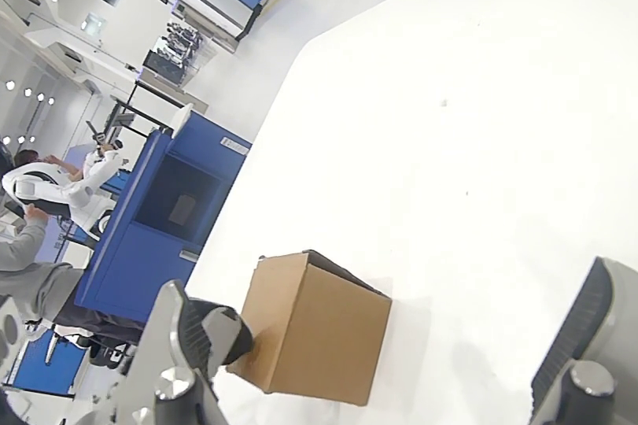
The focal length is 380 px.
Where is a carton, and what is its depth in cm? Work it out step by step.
Pixel: (313, 325)
Endpoints: (295, 394), (328, 259)
Size in pixels = sqrt((328 - 295)^2 + (394 - 259)^2) = 139 px
True size: about 8.9 cm
Depth = focal length * true size / size in pixels = 380 * 8.9 / 139 = 24.3 cm
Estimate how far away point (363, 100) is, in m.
0.449
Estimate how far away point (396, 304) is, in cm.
28.1
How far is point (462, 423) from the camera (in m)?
0.211
